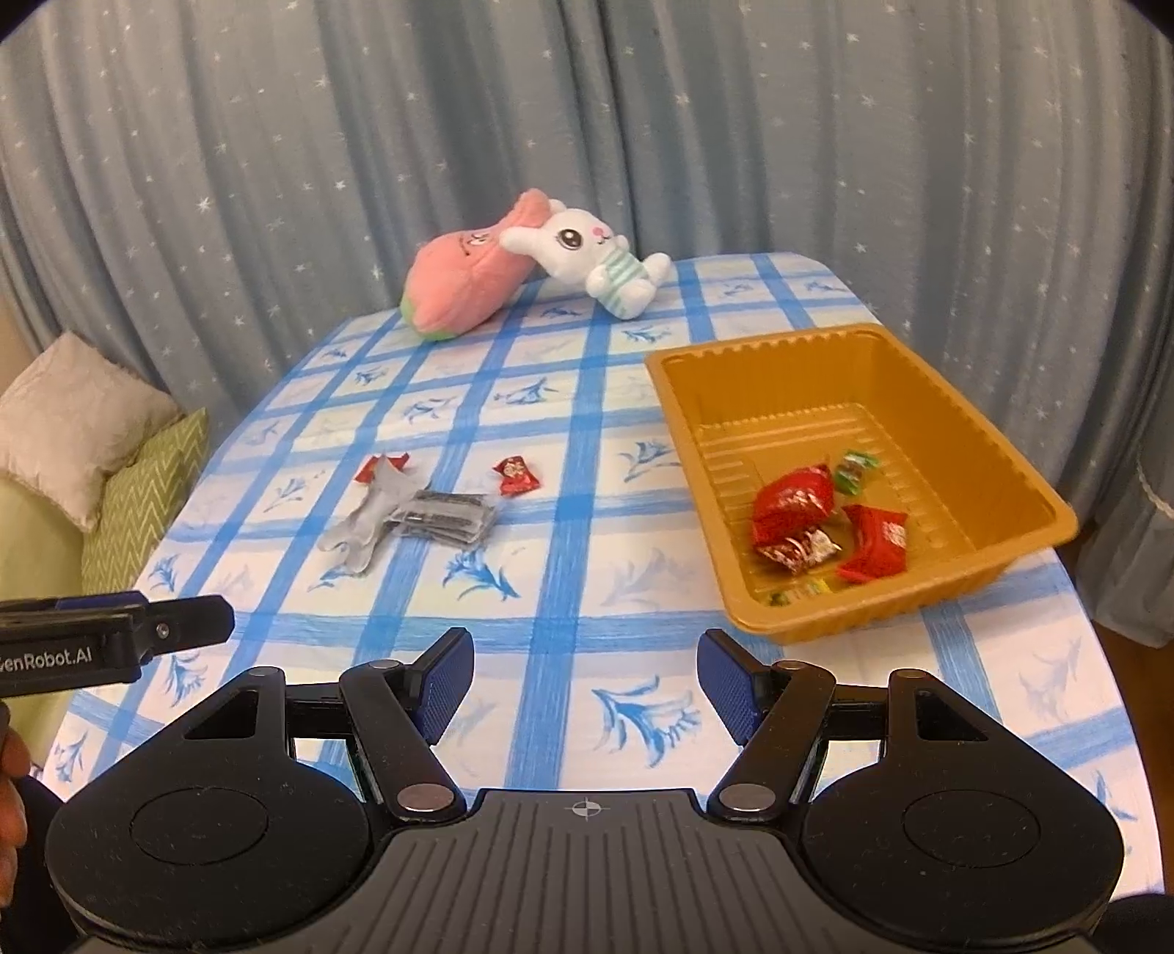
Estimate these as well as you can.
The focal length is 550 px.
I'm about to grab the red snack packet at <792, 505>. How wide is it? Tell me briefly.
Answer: Probably around 3.6 cm.
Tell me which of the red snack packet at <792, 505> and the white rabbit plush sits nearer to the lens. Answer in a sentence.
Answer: The red snack packet is closest.
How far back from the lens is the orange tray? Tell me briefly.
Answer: About 43.4 cm from the camera.
